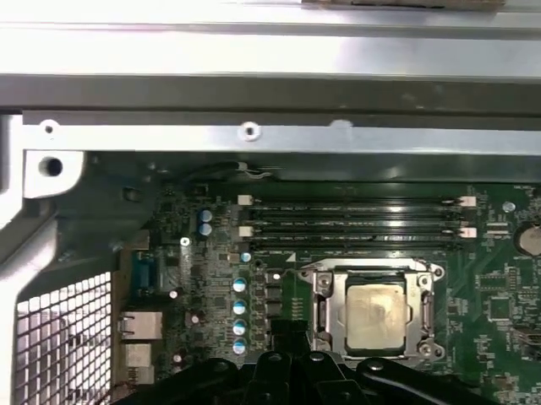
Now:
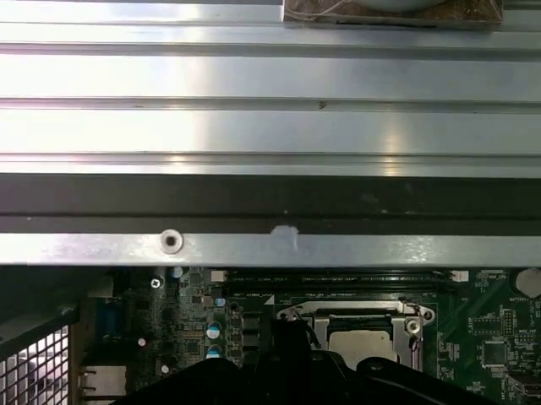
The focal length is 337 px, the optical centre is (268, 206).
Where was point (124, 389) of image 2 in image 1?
[160, 333]
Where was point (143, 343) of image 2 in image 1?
[174, 295]
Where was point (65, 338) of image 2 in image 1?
[108, 283]
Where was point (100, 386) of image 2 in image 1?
[138, 330]
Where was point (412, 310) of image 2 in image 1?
[424, 267]
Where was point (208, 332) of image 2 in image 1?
[234, 286]
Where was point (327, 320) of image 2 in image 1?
[345, 275]
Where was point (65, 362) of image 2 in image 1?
[108, 305]
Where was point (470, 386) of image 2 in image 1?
[477, 338]
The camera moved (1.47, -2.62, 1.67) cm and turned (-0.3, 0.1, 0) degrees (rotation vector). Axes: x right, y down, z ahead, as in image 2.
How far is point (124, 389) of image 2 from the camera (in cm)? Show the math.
In image 1: (160, 333)
Lens distortion: small
Corrected for the turn = (160, 333) rotated by (0.3, -0.1, 0) degrees = (160, 331)
Disparity in y = 331 - 389 = -58 px
Pixels from centre = 331 - 206 = 125 px
Depth = (focal length · move down - pixels from centre · move ahead) / disparity = (337 · (-2.62) - 125 · 1.67) / (-58) = (-882.94 - 208.75) / (-58) = -1091.69 / (-58) = 18.8 cm
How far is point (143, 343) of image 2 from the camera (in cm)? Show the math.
In image 1: (174, 295)
Lens distortion: small
Corrected for the turn = (174, 295) rotated by (0.3, -0.1, 0) degrees = (173, 293)
Disparity in y = 293 - 343 = -50 px
Pixels from centre = 293 - 206 = 87 px
Depth = (focal length · move down - pixels from centre · move ahead) / disparity = (337 · (-2.62) - 87 · 1.67) / (-50) = (-882.94 - 145.29) / (-50) = -1028.23 / (-50) = 20.6 cm
